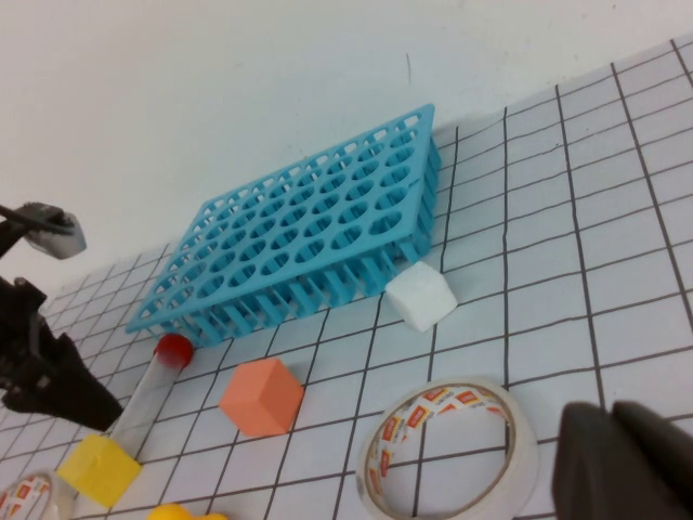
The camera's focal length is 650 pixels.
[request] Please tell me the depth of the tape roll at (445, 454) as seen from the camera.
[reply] Looks like 0.343 meters.
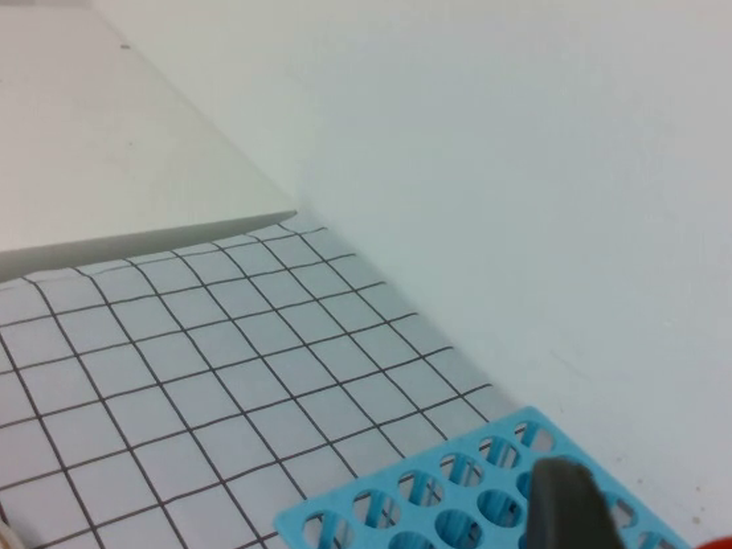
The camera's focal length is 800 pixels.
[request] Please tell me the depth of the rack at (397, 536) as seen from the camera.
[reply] Looks like 0.413 meters.
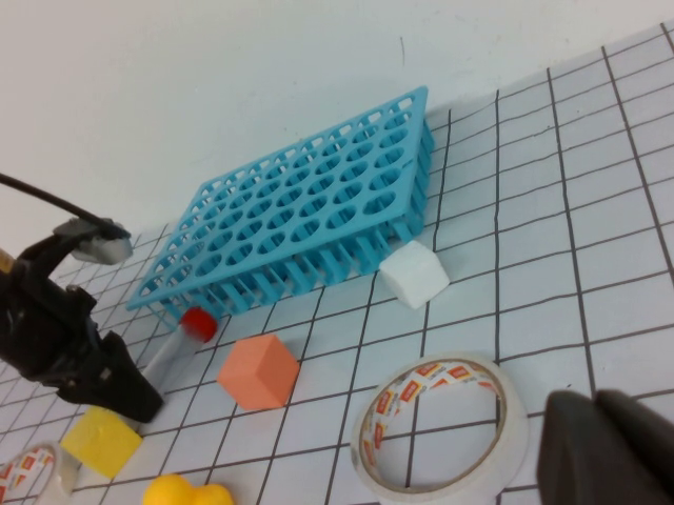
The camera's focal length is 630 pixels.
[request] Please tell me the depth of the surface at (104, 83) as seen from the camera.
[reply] Looks like 0.702 meters.
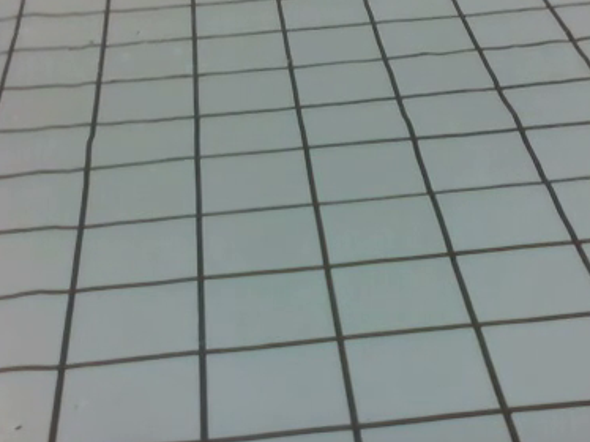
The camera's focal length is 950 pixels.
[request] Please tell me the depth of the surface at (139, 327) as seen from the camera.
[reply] Looks like 0.340 meters.
